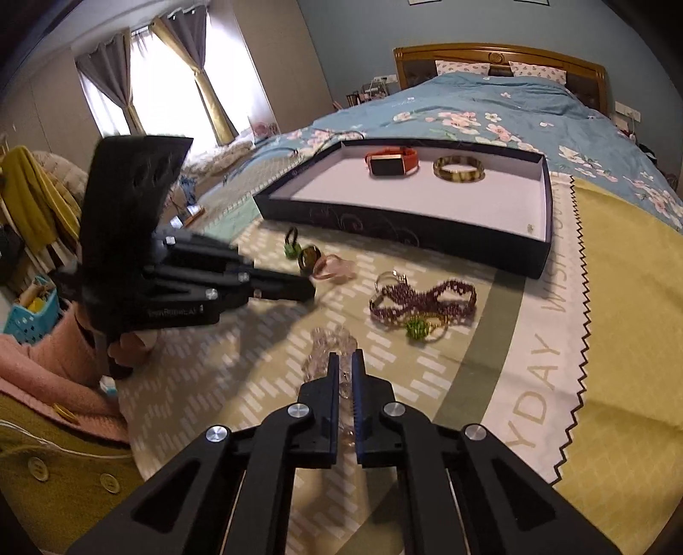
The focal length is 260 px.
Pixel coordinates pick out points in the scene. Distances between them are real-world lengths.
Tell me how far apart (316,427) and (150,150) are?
5.86 inches

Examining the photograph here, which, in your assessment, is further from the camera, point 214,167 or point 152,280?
point 214,167

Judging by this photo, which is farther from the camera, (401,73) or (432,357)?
(401,73)

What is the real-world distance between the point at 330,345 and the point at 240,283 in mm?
65

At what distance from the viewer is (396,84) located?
72.28 inches

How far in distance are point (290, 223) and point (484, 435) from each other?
265 mm

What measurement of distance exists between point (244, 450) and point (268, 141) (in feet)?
8.71

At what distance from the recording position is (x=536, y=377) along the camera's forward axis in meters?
0.10

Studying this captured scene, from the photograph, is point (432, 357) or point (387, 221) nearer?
point (432, 357)

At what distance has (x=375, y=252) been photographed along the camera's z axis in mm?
205

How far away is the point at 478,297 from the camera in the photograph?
0.490ft

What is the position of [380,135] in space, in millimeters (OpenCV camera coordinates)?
(98, -412, 580)

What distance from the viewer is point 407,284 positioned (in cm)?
17.3

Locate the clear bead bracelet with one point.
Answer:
[331, 343]

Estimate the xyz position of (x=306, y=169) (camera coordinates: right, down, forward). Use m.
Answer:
(-0.051, -0.174, 0.331)

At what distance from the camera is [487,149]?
245mm

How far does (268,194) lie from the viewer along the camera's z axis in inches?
11.66

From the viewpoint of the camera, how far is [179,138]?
0.12 meters
